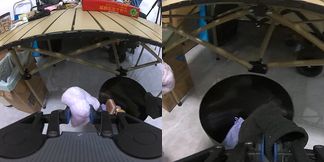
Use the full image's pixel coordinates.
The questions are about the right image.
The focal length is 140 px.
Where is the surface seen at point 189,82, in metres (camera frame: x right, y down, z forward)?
(-0.299, 0.002, 0.747)

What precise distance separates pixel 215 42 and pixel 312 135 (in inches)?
30.17

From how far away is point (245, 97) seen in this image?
437 mm

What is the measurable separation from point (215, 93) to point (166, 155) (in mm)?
396

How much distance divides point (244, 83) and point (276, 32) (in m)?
1.070

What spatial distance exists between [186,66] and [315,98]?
2.303 feet

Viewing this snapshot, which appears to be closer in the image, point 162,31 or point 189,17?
point 189,17

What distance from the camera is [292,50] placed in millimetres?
1046

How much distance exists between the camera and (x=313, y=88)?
72.6cm

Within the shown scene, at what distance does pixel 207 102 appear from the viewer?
34.5cm

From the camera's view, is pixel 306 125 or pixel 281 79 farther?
pixel 281 79

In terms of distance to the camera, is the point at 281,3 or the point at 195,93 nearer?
the point at 281,3

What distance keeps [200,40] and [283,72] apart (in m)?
0.607

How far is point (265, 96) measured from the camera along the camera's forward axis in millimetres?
409

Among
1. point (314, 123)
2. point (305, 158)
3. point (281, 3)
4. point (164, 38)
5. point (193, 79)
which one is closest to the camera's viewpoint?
point (305, 158)

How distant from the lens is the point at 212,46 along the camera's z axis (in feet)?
1.170

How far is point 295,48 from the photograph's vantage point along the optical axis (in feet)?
3.511

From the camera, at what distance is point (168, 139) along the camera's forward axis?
0.536 m

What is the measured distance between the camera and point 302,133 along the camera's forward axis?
11.6 cm

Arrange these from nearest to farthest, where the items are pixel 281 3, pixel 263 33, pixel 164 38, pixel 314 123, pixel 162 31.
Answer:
pixel 281 3
pixel 164 38
pixel 314 123
pixel 162 31
pixel 263 33

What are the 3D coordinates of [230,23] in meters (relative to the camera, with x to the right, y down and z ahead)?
(-0.115, -0.458, 1.059)

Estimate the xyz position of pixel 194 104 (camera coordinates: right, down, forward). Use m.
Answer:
(-0.249, 0.112, 0.682)

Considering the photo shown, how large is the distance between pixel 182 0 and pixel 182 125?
21.10 inches
